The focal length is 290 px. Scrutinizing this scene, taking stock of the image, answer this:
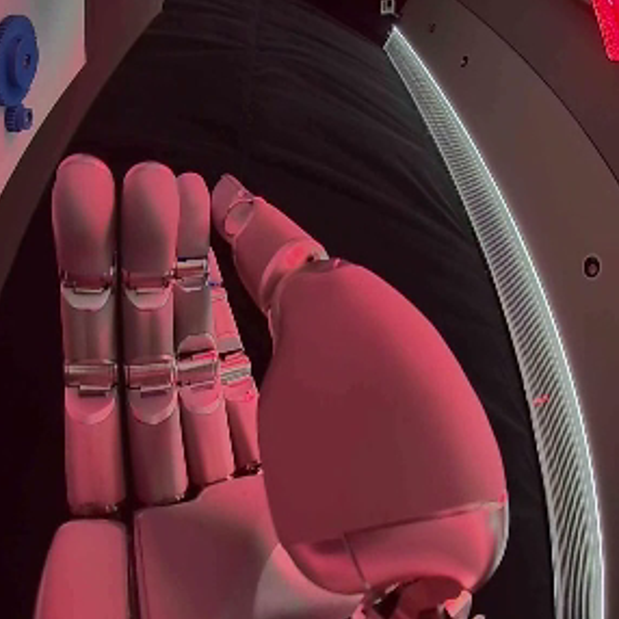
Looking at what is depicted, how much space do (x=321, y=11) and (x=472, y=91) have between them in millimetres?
1443

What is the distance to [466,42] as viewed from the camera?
1590 millimetres

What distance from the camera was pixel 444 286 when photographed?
1105mm

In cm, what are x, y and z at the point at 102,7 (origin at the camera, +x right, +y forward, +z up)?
(-26.4, 23.8, 32.1)

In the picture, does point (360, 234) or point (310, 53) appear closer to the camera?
point (360, 234)

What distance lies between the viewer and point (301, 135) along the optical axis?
1075mm

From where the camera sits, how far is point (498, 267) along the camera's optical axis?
1311 mm

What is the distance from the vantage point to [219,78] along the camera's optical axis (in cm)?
100.1

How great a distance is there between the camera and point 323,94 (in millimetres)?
1322

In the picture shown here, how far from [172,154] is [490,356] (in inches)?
51.28

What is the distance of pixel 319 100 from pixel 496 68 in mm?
1206

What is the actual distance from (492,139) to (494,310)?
2.751ft

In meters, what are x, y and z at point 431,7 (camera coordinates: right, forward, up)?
(1.115, 1.896, 2.079)

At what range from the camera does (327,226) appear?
924 mm

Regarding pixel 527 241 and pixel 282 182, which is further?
pixel 527 241

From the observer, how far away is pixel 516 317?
1.19 metres

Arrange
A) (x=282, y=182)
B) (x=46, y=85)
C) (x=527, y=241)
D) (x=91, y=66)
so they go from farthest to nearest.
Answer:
(x=527, y=241) > (x=282, y=182) > (x=91, y=66) > (x=46, y=85)

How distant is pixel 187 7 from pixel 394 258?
60.05 inches

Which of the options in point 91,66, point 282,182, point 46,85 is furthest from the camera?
point 282,182

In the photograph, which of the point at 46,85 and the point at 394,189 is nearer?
the point at 46,85

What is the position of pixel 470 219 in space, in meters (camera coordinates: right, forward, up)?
(0.922, 1.495, 0.401)

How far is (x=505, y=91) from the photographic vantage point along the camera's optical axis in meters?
1.33

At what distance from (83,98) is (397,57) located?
2805 mm
